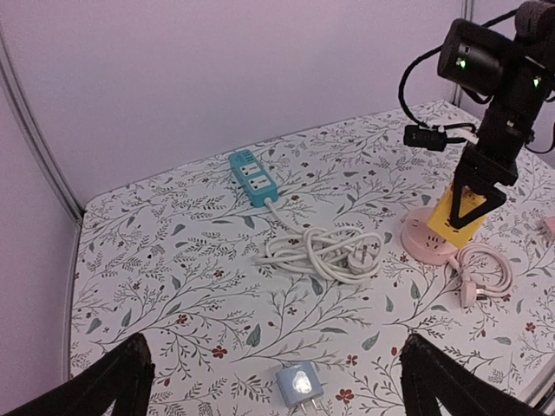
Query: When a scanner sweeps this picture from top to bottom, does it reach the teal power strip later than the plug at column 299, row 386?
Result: no
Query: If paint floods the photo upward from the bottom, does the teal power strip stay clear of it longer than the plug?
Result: yes
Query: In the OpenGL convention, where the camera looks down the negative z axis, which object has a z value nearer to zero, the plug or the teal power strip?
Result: the plug
